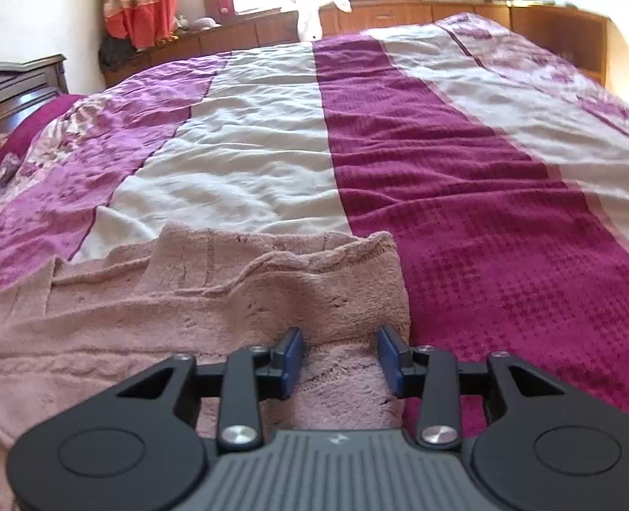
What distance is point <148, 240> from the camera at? Point <148, 240> has a depth from the camera of 27.0 centimetres.
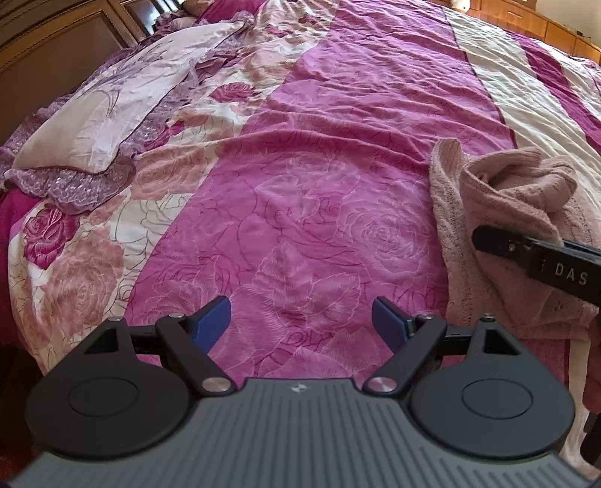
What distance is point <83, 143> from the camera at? Point <83, 143> has a depth from the camera of 33.2 centimetres.
